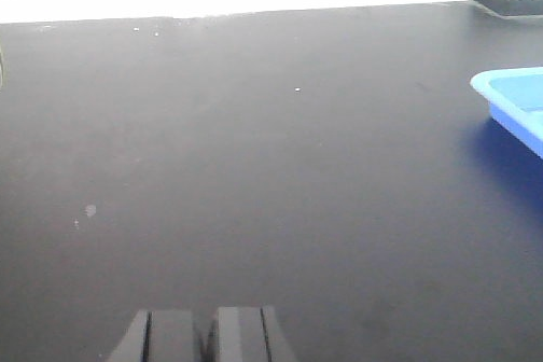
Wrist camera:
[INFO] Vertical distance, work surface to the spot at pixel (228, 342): 14 centimetres
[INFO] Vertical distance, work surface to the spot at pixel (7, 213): 0 centimetres
